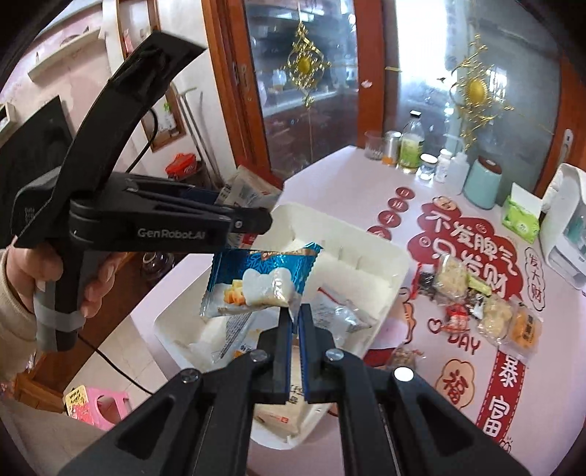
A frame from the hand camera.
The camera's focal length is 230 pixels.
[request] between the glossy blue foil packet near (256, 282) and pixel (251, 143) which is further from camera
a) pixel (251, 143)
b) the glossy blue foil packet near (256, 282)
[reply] a)
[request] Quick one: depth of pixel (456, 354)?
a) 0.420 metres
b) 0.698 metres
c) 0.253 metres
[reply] c)
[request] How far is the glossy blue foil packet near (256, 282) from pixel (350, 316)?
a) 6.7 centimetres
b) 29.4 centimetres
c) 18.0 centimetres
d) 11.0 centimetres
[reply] c)
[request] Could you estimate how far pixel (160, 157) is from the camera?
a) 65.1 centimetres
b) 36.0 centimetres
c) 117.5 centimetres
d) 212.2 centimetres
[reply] c)
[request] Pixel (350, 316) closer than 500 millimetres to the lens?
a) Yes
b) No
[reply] a)
